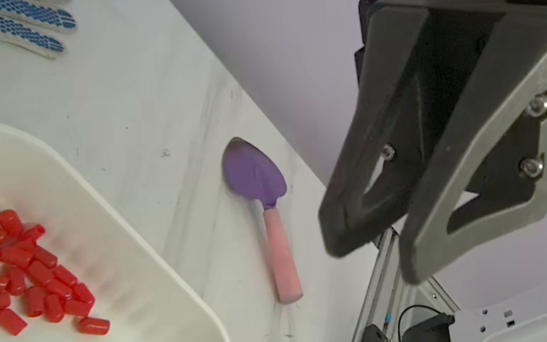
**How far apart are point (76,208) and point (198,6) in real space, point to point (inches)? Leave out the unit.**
17.3

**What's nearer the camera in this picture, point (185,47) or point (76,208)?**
point (76,208)

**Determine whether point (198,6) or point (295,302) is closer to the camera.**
point (295,302)

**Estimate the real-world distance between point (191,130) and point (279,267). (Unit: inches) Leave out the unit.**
7.1

